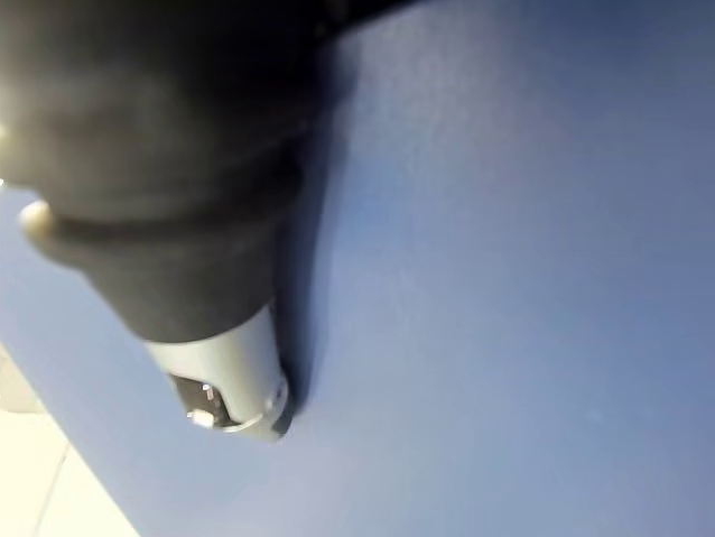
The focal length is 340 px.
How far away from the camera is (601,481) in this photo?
11.8 centimetres

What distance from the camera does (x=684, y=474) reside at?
110 millimetres

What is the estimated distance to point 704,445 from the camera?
0.338ft

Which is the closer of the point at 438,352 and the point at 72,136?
the point at 72,136

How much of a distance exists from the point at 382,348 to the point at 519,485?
0.08 m

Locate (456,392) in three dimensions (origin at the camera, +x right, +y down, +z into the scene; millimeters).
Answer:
(35, 44, 121)

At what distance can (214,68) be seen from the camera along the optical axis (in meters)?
0.05

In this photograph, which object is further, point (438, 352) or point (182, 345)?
point (438, 352)

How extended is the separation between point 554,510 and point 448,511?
40 mm

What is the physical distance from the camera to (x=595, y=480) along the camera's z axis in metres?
0.12

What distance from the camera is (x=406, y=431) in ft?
0.44

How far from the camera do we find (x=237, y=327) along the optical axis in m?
0.07

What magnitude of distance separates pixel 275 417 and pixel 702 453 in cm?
13.3

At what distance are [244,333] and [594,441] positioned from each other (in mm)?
119

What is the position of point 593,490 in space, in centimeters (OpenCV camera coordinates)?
(8.4, 7.9, 12.0)

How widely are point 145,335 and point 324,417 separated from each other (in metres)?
0.10

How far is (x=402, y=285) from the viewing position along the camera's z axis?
0.351 ft

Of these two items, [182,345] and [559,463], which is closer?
[182,345]

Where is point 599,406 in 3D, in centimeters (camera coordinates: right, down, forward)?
(7.5, 4.3, 10.6)

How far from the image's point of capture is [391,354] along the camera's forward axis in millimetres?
121

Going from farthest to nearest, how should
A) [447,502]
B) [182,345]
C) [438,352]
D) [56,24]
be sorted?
[447,502] > [438,352] > [182,345] > [56,24]

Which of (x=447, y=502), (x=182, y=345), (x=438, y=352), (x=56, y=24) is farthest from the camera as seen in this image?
(x=447, y=502)
